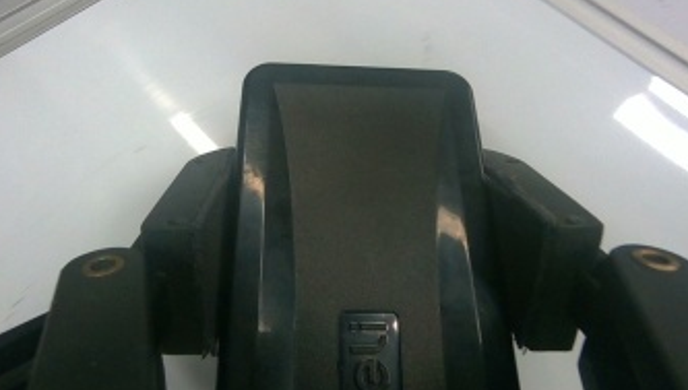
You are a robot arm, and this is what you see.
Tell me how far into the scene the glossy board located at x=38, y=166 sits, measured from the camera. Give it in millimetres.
around 114 millimetres

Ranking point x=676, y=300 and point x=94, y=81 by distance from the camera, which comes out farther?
point x=94, y=81

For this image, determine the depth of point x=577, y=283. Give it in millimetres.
around 73 millimetres

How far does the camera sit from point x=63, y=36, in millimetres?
around 132 millimetres

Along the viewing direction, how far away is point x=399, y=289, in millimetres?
around 76 millimetres

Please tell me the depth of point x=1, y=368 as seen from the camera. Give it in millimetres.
around 61 millimetres

